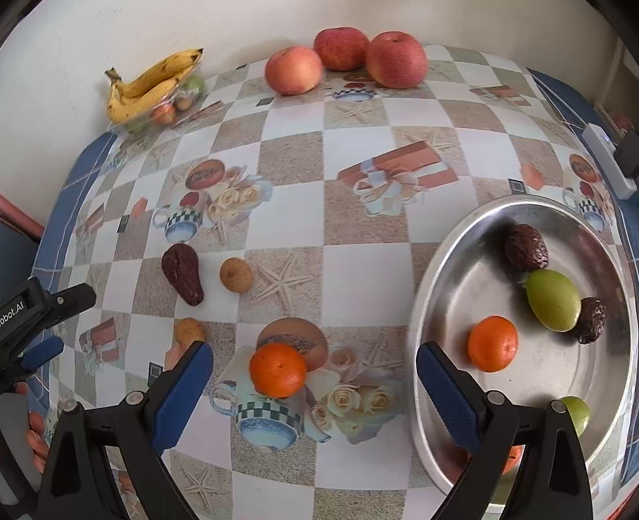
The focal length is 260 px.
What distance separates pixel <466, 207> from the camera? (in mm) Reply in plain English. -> The z-distance from the camera to pixel <466, 207> is 188 mm.
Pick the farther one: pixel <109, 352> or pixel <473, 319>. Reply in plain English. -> From the camera's viewpoint, the farther of pixel <109, 352> and pixel <473, 319> is pixel <109, 352>.
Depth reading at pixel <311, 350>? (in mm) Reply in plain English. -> The camera sees pixel <311, 350> at a depth of 174 mm.
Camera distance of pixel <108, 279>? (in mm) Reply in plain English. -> The picture puts pixel <108, 279> at a depth of 241 mm.
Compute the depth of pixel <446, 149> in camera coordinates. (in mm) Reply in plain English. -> Pixel <446, 149> is at a depth of 206 mm.
